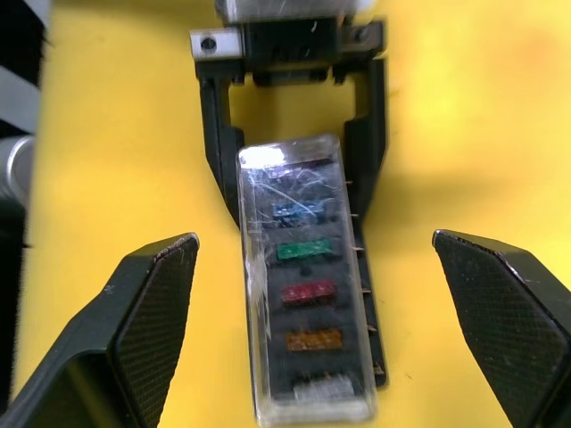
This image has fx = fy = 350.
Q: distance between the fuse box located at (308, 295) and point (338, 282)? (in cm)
1.2 centimeters
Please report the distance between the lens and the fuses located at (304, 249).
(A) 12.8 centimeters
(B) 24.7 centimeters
A
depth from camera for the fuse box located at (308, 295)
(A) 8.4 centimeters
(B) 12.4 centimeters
B
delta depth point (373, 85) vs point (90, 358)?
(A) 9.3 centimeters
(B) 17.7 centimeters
A
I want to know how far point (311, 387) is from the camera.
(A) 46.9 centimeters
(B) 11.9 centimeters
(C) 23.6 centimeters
B
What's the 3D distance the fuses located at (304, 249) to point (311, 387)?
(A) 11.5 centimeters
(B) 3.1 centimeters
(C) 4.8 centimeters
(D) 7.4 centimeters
C
